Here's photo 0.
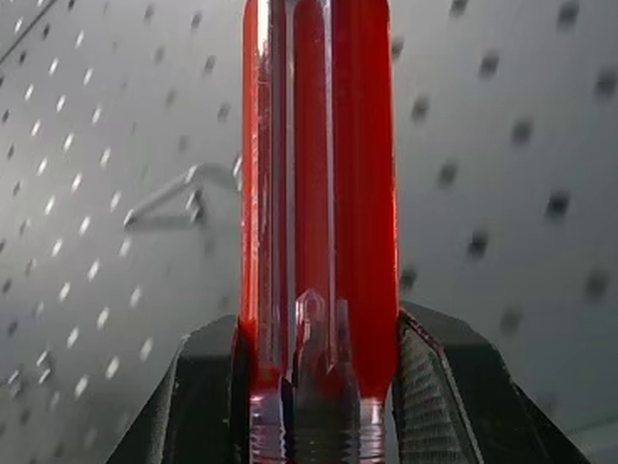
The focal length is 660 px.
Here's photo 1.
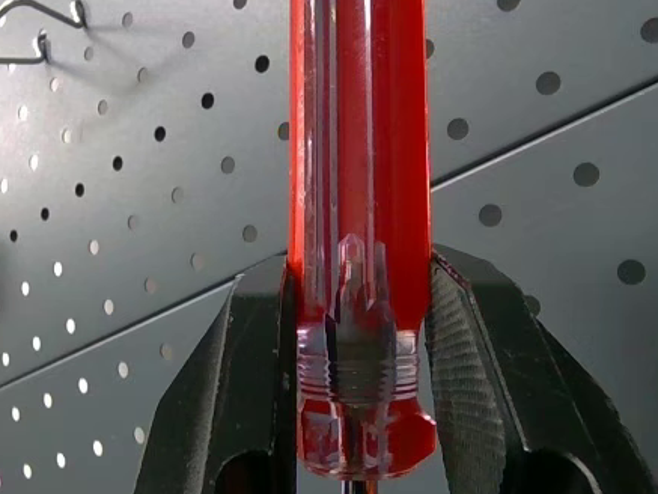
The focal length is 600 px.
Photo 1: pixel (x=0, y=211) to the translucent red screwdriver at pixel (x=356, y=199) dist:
21.1 cm
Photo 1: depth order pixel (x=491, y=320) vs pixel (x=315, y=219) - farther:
pixel (x=315, y=219)
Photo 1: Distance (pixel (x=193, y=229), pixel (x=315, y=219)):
10.5 cm
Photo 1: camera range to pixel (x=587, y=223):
13.4 cm
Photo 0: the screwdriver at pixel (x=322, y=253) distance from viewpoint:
9.5 cm
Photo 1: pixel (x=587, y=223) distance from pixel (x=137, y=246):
14.3 cm
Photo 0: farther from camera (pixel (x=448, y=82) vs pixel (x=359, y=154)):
pixel (x=448, y=82)
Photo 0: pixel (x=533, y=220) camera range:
17.9 cm
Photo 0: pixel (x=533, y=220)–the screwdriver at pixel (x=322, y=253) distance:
10.2 cm
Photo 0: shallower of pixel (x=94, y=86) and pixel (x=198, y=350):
pixel (x=198, y=350)
